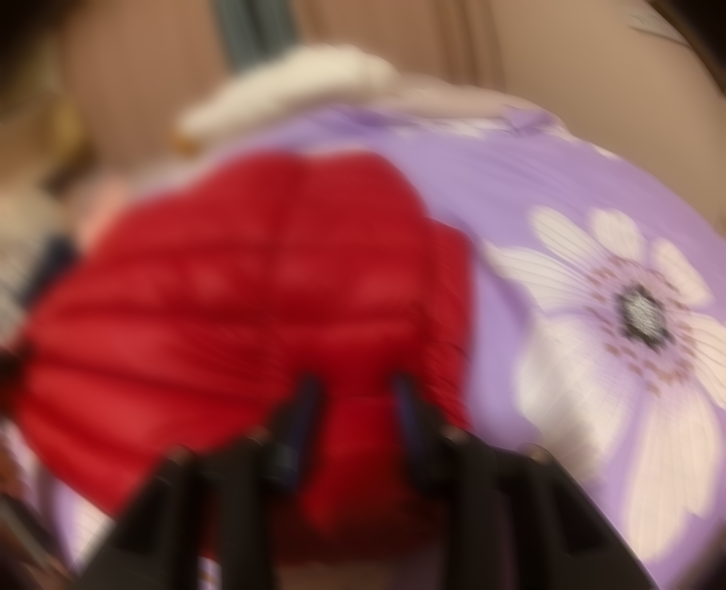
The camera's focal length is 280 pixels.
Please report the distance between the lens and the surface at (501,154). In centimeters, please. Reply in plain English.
From the lens, the surface at (501,154) is about 26.7 centimetres away.
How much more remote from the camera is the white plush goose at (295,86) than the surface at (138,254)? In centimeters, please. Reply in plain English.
From the camera, the white plush goose at (295,86) is more distant than the surface at (138,254) by 28.7 centimetres.
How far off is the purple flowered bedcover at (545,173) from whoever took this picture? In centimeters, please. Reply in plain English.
The distance from the camera to the purple flowered bedcover at (545,173) comes out to 22.1 centimetres.
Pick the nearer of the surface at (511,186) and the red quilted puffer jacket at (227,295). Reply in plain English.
The nearer to the camera, of the surface at (511,186) and the red quilted puffer jacket at (227,295), is the red quilted puffer jacket at (227,295).
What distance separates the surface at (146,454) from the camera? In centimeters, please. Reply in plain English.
The surface at (146,454) lies at roughly 8.6 centimetres from the camera.
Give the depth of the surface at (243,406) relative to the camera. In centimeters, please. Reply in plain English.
From the look of it, the surface at (243,406) is 10.7 centimetres from the camera.
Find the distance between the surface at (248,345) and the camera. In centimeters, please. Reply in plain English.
Seen from the camera, the surface at (248,345) lies at a depth of 11.2 centimetres.
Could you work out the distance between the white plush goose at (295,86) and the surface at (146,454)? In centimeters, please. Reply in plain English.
The real-world distance between the white plush goose at (295,86) and the surface at (146,454) is approximately 60.0 centimetres.
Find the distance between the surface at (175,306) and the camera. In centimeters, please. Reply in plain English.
Looking through the camera, the surface at (175,306) is about 11.5 centimetres away.
